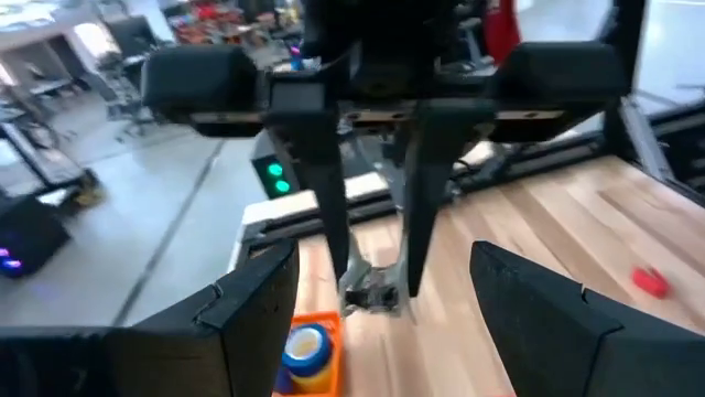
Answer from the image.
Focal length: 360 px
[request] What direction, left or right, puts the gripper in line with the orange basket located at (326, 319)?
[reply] left
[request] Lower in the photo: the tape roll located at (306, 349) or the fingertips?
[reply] the tape roll located at (306, 349)
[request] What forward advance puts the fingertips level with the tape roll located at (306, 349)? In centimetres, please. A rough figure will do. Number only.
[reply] 25
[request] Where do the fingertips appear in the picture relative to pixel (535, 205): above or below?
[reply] below
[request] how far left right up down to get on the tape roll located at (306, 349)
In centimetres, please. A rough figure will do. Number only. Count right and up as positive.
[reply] -7, -26
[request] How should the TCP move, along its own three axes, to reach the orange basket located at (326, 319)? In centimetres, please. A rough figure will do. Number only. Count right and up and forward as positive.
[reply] -5, -25, 29
